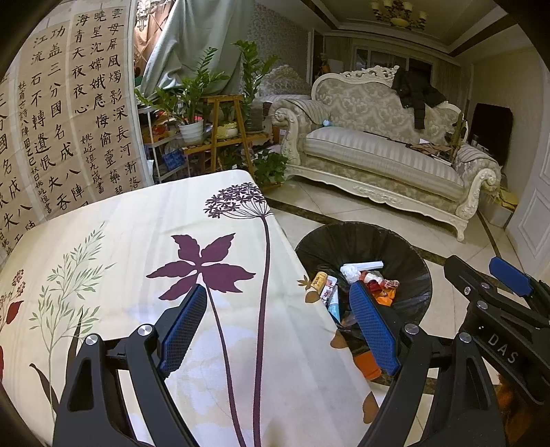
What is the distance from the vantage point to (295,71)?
3146 millimetres

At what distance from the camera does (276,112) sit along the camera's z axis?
1.442m

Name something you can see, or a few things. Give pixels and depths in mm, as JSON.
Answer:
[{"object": "bench", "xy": [138, 248], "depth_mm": 264}]

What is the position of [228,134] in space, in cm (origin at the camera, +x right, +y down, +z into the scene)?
(-29.2, -57.8, 114.6)

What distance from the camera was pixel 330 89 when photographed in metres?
1.689

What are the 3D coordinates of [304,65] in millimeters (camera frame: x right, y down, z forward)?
(581, -3541, 3449)

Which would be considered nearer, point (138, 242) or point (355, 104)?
point (138, 242)

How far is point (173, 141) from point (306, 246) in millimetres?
1300

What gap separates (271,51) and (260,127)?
2449mm

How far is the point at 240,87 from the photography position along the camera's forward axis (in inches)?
54.27

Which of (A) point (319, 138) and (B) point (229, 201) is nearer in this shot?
(B) point (229, 201)

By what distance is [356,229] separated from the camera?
0.447m

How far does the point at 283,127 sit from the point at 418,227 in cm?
129.3

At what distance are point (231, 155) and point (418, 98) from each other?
1.698m

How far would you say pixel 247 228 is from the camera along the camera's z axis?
29.9 cm

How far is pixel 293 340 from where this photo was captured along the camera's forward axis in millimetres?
174

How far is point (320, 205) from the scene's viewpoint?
1.497 metres

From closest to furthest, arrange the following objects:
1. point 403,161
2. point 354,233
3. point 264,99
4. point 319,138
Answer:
point 354,233
point 403,161
point 319,138
point 264,99
